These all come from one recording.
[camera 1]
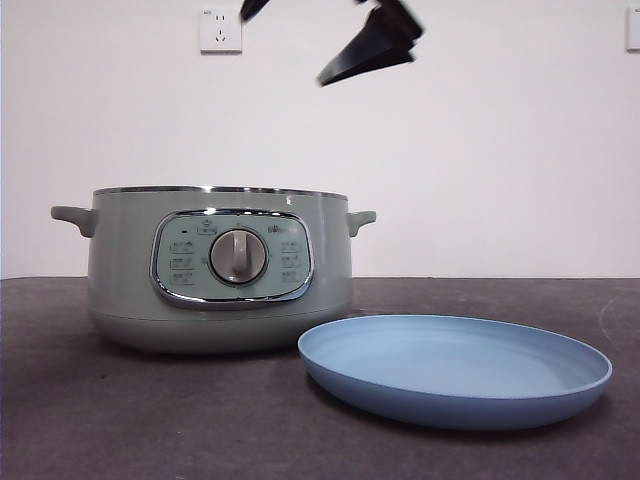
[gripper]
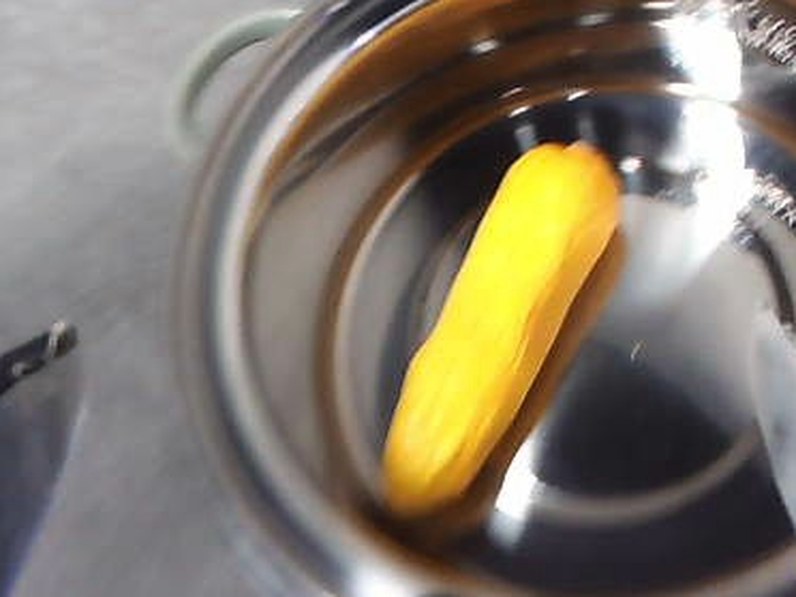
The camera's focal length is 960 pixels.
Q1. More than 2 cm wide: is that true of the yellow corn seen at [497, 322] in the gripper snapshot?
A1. yes

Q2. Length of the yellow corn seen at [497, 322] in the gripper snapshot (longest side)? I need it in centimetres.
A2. 13.4

